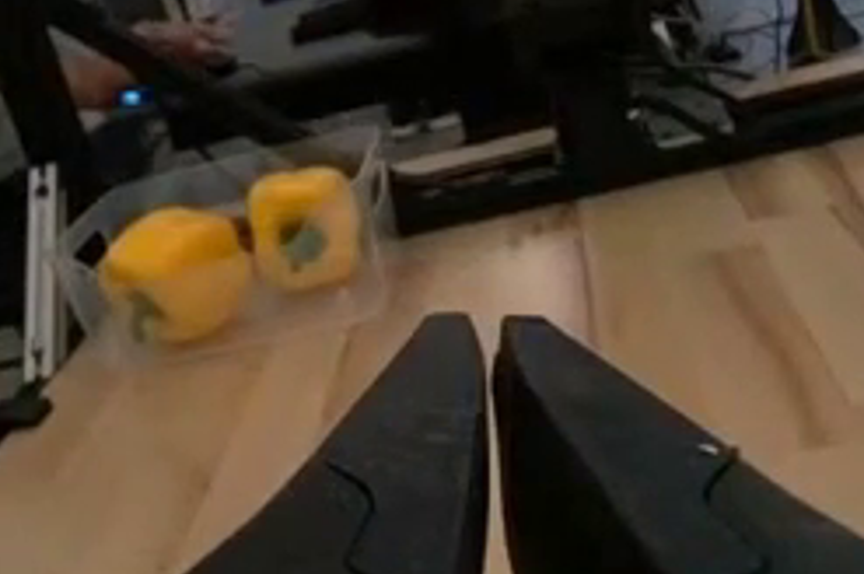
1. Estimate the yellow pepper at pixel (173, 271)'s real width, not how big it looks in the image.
7.5 centimeters or so.
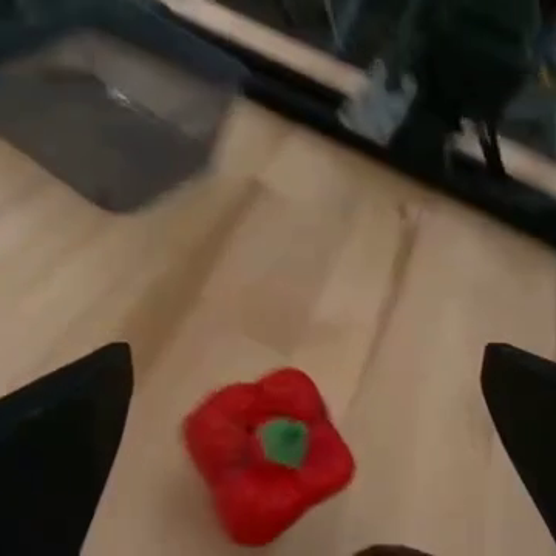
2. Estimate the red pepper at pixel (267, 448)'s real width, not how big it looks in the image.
5.6 centimeters or so.
